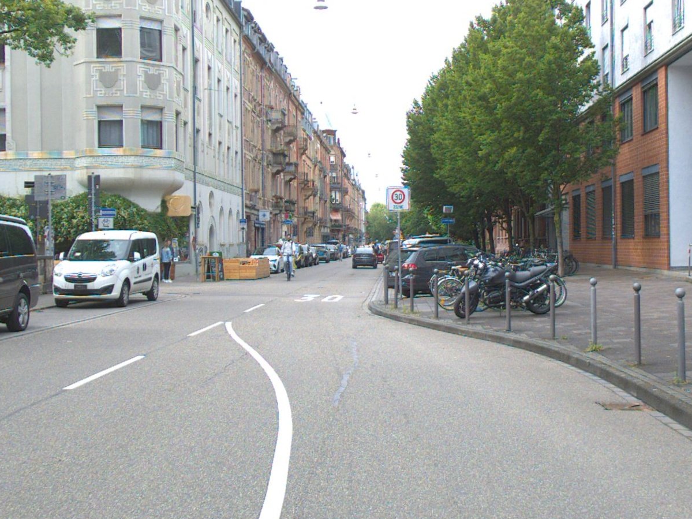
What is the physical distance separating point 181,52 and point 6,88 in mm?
7772

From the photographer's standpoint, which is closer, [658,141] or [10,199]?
[658,141]

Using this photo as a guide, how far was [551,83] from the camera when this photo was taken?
107 ft

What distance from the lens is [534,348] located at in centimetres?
1402

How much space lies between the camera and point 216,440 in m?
7.66

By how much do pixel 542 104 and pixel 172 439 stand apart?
88.3ft

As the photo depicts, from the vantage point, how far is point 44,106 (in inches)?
1606

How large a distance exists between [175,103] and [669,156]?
21.2m

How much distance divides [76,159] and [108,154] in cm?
178

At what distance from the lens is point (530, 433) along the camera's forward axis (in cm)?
782

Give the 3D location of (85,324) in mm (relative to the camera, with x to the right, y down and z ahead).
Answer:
(-5279, 1245, 18996)

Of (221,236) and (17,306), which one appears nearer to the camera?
(17,306)

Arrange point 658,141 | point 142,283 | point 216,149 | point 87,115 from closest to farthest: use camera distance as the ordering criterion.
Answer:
point 142,283, point 658,141, point 87,115, point 216,149

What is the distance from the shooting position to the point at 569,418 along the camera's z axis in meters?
8.53

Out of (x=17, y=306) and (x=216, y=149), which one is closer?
(x=17, y=306)

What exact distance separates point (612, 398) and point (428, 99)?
1937 inches

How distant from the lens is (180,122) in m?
42.8

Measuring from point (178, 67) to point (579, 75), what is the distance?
62.2ft

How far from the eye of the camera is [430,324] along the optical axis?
59.1 ft

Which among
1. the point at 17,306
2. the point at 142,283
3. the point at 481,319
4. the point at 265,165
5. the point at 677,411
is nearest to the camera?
the point at 677,411

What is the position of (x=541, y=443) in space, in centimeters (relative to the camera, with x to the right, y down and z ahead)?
(156, 140, 743)

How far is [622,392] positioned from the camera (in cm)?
1014

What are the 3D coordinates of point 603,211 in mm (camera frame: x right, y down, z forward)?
(11934, -2131, 42905)
